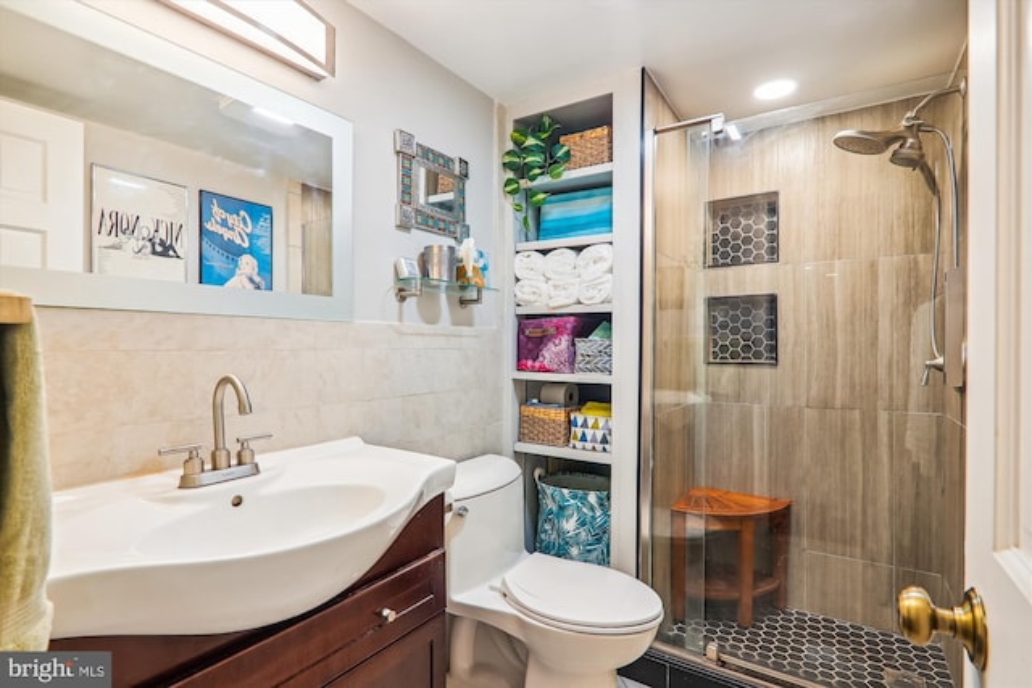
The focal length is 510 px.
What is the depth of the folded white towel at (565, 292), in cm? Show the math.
Edges: (547, 293), (578, 293)
Physical size ≈ 12.4 cm
Apparent size = 578 − 547 = 31 px
Depth = focal length × physical size ÷ apparent size = 510 × 12.4 ÷ 31 = 204.0 cm
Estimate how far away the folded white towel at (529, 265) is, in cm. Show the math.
Edges: (513, 266), (544, 266)
Physical size ≈ 12.7 cm
Apparent size = 544 − 513 = 31 px
Depth = focal length × physical size ÷ apparent size = 510 × 12.7 ÷ 31 = 208.9 cm
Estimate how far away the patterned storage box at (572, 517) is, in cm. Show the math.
Edges: (573, 473), (574, 560)
Physical size ≈ 34.5 cm
Apparent size = √((574 − 573)² + (560 − 473)²) = 87 px
Depth = focal length × physical size ÷ apparent size = 510 × 34.5 ÷ 87 = 202.2 cm
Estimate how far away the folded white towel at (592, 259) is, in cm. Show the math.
Edges: (576, 261), (612, 261)
Physical size ≈ 14.2 cm
Apparent size = 612 − 576 = 36 px
Depth = focal length × physical size ÷ apparent size = 510 × 14.2 ÷ 36 = 201.2 cm
